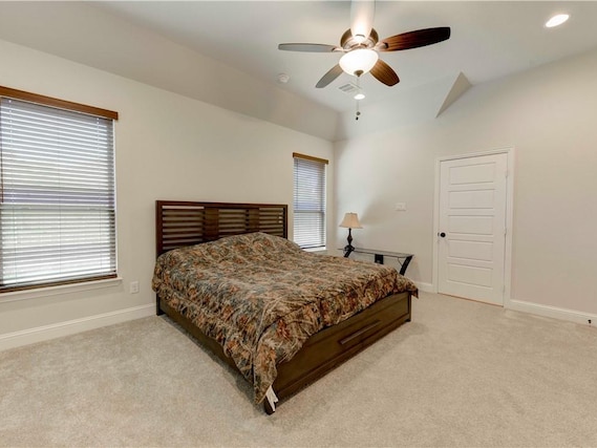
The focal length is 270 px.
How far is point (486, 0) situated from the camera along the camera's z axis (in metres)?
2.16

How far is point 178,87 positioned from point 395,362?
140 inches

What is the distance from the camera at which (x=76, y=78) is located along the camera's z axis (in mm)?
2595

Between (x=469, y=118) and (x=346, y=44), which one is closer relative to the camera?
(x=346, y=44)

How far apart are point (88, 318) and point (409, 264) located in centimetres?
413

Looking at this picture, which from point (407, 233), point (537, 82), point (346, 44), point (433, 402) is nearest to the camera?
point (433, 402)

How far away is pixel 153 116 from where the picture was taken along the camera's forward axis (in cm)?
307

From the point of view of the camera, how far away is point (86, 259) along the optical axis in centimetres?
273

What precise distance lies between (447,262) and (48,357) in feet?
14.8

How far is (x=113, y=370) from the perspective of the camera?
202cm

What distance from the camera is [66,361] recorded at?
215cm

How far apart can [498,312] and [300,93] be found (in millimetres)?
3814

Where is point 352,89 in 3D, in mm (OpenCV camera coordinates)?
(737, -1849, 3758)

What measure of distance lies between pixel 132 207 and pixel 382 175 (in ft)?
11.9

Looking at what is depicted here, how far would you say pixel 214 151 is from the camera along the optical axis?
3593 mm

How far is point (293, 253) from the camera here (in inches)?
141

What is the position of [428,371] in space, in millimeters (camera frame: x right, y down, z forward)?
(967, 1099, 2024)

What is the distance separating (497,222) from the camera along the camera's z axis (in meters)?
3.43

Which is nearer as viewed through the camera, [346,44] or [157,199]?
[346,44]

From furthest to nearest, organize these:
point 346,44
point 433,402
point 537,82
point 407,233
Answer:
point 407,233
point 537,82
point 346,44
point 433,402

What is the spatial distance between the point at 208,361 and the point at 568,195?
3980 mm

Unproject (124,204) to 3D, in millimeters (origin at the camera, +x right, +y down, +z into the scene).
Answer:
(-1836, -210, 2892)
